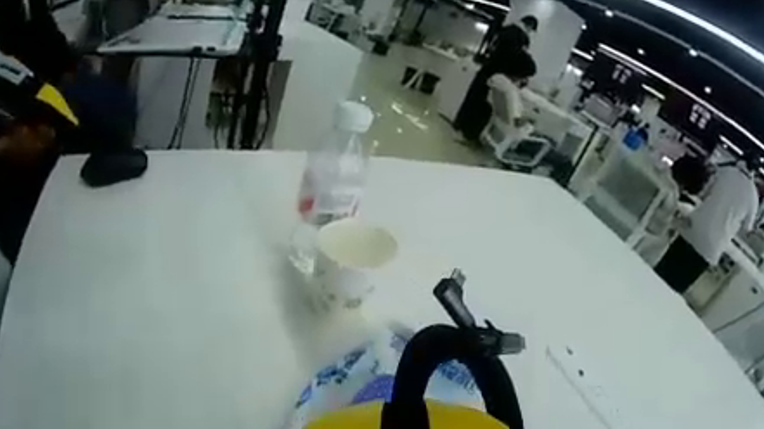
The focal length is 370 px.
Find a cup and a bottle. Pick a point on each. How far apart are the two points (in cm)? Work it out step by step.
Cup: at (354, 248), depth ≈ 31.1 cm
Bottle: at (335, 175), depth ≈ 32.3 cm
Offset in the image plane ≈ 6.8 cm
Depth offset = 32.3 - 31.1 = 1.2 cm
Total distance = sqrt(offset in the image plane^2 + depth offset^2) = sqrt(6.8^2 + 1.2^2) = 6.9 cm
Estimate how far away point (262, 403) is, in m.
0.248
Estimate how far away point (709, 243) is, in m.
1.828
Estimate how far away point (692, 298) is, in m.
2.587
